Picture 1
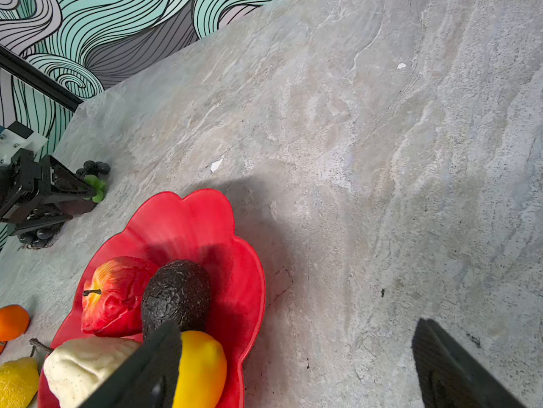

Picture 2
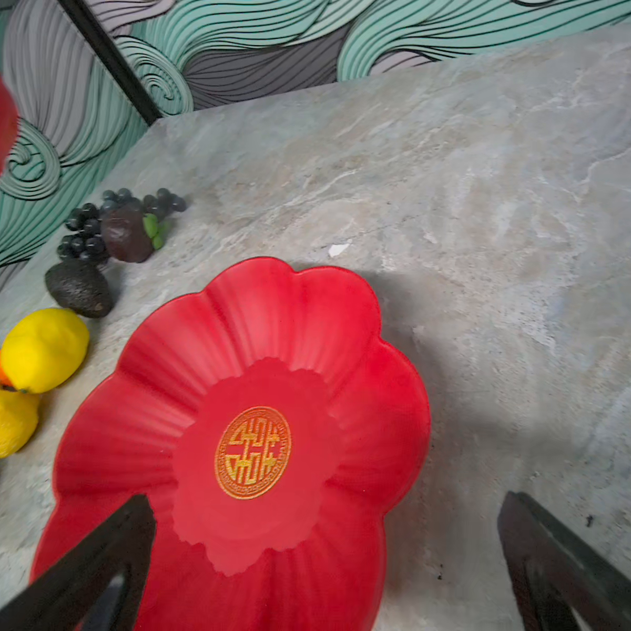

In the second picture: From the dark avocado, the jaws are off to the right as seen in the photo.
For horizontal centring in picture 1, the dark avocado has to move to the right.
